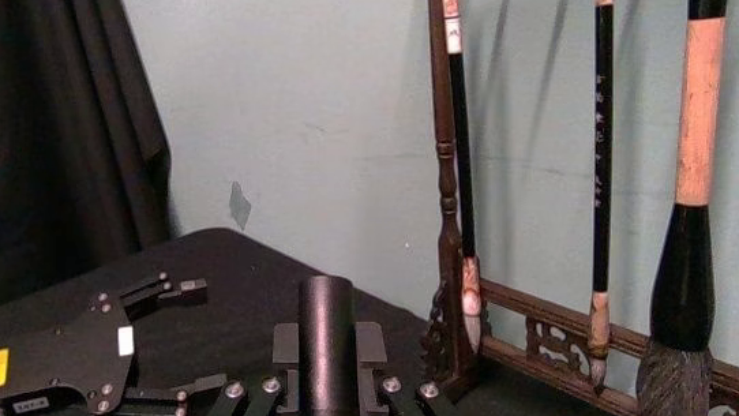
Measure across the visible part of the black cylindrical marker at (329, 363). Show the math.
Actual span ~ 1.5 cm
Edge pixels: (299, 363), (356, 363)
Apparent span = 356 - 299 = 57 px
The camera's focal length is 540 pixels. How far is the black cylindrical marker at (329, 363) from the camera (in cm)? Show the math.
Depth = focal length * actual span / apparent span = 540 * 1.5 / 57 = 14.2 cm
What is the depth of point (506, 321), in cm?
41.2
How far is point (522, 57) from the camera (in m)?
0.365
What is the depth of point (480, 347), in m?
0.384
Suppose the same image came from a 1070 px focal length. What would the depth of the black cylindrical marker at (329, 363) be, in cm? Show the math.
Depth = focal length * actual span / apparent span = 1070 * 1.5 / 57 = 28.2 cm
